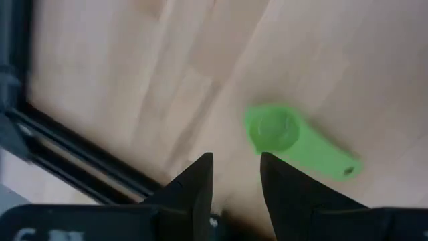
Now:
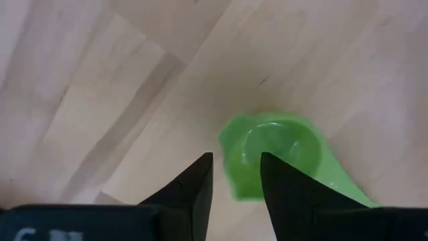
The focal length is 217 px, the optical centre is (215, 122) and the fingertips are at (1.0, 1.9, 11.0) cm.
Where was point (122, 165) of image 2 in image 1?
[196, 143]
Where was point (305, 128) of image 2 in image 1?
[291, 114]
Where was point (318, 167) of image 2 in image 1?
[297, 141]
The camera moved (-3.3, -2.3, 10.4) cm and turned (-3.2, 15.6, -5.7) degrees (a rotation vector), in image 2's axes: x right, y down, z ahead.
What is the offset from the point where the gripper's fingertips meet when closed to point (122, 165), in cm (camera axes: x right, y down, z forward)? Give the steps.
Match in image 1: (196, 143)
Lens distortion: small
With the camera's turn undone = (196, 143) rotated by (3.2, -15.6, 5.7) degrees = (132, 127)
Disparity in y = 127 - 165 = -38 px
Pixels from centre = 127 - 122 = 5 px
Depth = (focal length · move down - pixels from centre · move ahead) / disparity = (217 · (-2.3) - 5 · 10.4) / (-38) = (-499.1 - 52) / (-38) = -551.1 / (-38) = 14.5 cm
Right of the camera = (x - centre x) · depth / focal length = (122 - 215) · 14.5 / 217 = -6.2 cm
Down from the camera = (y - centre y) · depth / focal length = (165 - 122) · 14.5 / 217 = 2.9 cm
Offset = (right, down, depth) - fingertips = (-6.2, 2.9, 14.5) - (1.0, 1.9, 11.0) = (-7.2, 1.0, 3.5) cm
Would closing now pinch that exact spot? no
